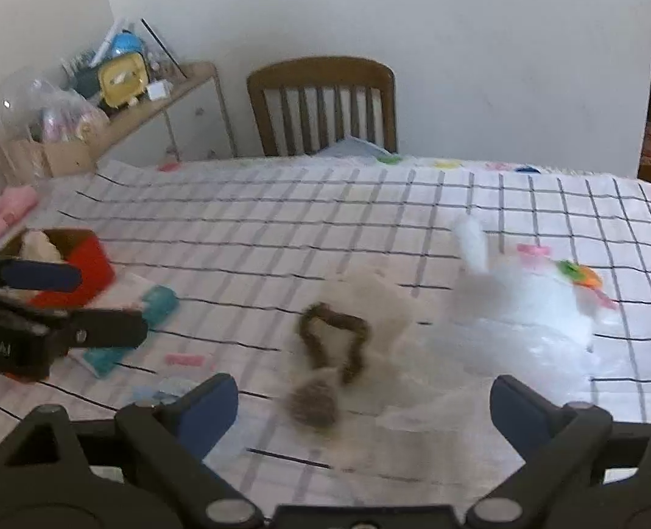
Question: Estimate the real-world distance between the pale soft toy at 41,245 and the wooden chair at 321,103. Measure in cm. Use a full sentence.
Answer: The pale soft toy at 41,245 and the wooden chair at 321,103 are 93.9 cm apart.

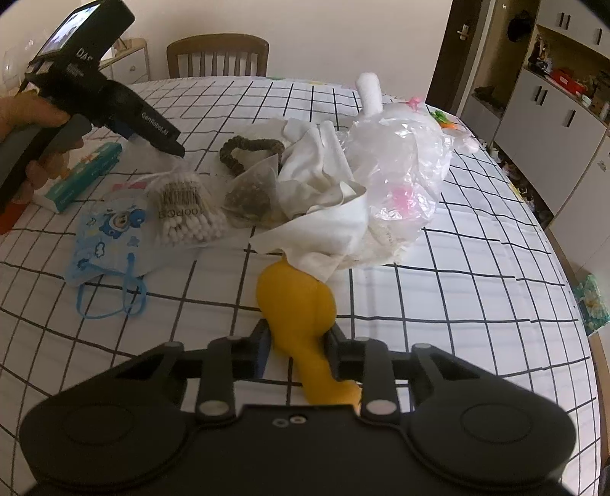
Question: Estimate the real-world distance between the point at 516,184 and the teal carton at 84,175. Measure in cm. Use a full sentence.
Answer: The point at 516,184 and the teal carton at 84,175 are 262.3 cm apart.

